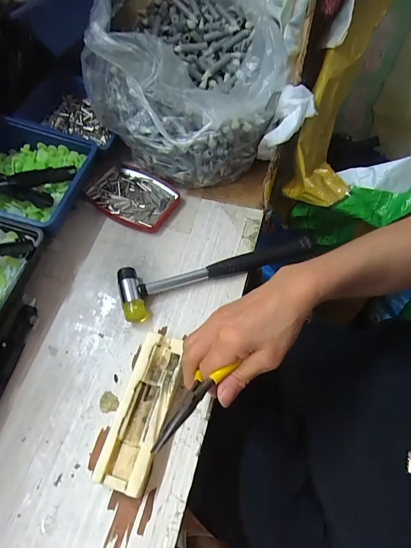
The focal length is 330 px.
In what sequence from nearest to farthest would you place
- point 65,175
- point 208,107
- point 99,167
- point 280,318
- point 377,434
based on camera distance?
1. point 280,318
2. point 377,434
3. point 208,107
4. point 65,175
5. point 99,167

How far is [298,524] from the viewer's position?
349 mm

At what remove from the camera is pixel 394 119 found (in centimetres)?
72.1

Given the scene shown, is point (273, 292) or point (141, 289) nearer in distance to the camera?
point (273, 292)

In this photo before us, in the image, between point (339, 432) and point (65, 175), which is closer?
point (339, 432)

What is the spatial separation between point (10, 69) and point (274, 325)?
49.0 centimetres

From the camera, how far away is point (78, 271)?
40.7 centimetres

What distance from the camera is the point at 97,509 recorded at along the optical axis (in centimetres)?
29.0

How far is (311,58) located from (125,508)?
0.55 meters

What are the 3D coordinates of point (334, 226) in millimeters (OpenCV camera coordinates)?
(197, -73, 504)

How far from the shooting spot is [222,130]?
402 mm

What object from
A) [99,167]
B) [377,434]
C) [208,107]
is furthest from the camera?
[99,167]

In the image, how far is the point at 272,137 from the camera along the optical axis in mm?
407

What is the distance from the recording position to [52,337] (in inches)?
14.39

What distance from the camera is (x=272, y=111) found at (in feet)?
1.35

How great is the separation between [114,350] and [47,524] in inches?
6.18

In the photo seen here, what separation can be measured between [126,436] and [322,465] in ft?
0.69

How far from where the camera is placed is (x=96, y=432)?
1.048ft

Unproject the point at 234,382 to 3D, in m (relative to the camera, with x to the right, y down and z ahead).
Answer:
(0.023, 0.087, 0.265)

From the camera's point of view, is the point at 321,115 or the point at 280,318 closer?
the point at 280,318

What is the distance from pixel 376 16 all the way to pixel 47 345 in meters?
0.55

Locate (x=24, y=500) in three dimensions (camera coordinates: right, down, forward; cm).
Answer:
(-16.2, 20.3, 29.6)

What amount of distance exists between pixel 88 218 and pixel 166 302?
16.9cm
